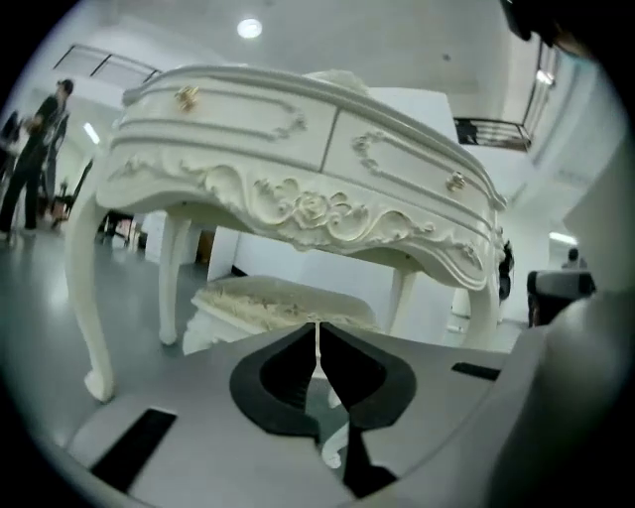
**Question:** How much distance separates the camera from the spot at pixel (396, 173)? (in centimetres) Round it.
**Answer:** 17

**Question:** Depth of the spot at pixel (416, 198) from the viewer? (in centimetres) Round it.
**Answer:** 18

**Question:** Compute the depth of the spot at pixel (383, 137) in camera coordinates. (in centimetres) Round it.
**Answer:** 17

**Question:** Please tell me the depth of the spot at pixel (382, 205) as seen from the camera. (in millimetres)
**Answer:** 169

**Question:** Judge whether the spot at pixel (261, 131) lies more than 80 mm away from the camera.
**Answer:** Yes.

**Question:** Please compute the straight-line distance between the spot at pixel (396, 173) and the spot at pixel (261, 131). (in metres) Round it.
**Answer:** 0.18

